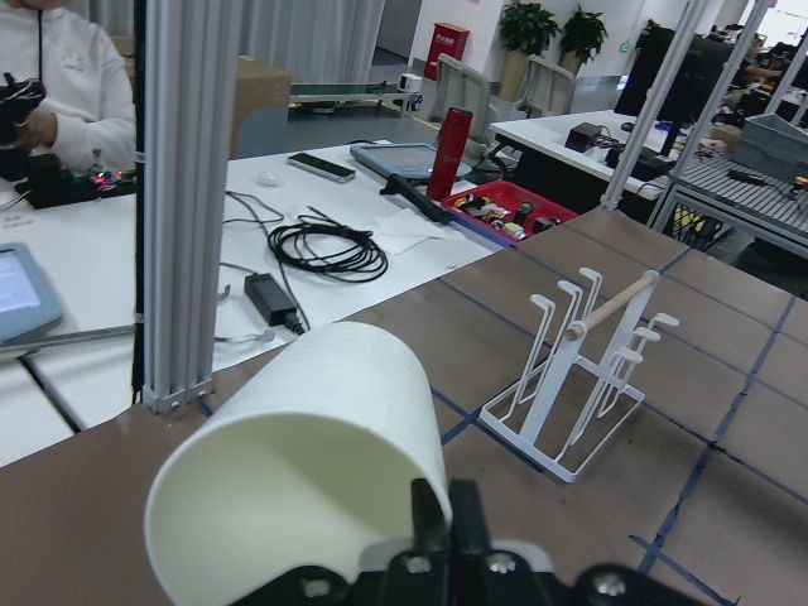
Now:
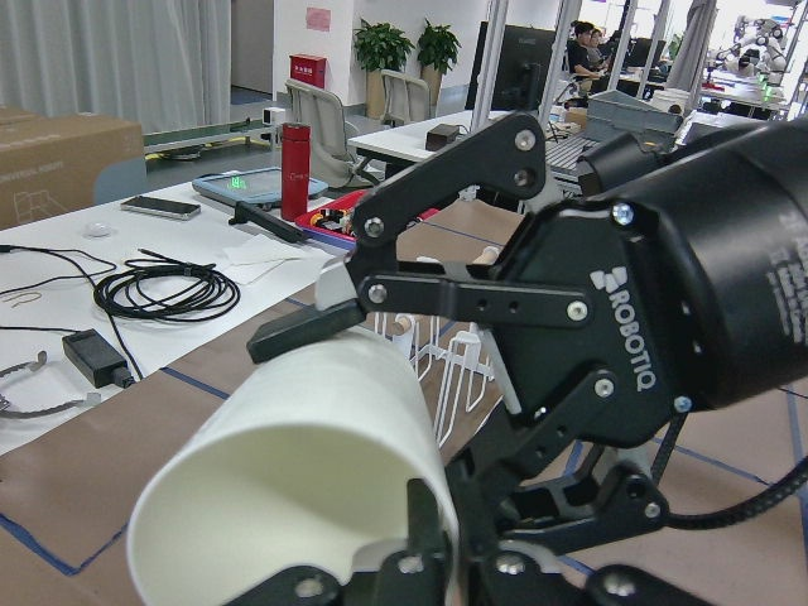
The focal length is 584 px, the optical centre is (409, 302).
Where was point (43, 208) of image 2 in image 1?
hidden
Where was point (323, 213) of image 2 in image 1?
[467, 198]
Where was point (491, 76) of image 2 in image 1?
[664, 90]
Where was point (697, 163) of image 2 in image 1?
moved
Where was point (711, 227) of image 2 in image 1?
out of view
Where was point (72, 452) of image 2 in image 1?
hidden
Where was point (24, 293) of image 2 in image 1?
hidden
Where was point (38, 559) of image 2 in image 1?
hidden
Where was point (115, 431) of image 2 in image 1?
hidden
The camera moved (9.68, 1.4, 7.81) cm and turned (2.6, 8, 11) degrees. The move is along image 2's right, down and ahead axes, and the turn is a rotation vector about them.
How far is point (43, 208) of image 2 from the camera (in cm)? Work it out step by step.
Match in image 1: hidden, so can't triangulate
Depth ≈ 260.5 cm
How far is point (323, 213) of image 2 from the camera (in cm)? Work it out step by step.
Match in image 1: (467, 198)
Lens distortion: small
With the camera's turn undone = (467, 198) rotated by (-2.6, -8, -11) degrees = (367, 224)
Parallax in x = 367 - 323 = 44 px
Pixels from centre = 367 - 409 = -42 px
Depth = (focal length · move right - pixels from centre · move ahead) / parallax = (584 · 9.68 - (-42) · 7.81) / 44 = (5653.12 - (-328.02)) / 44 = 5981.14 / 44 = 135.9 cm
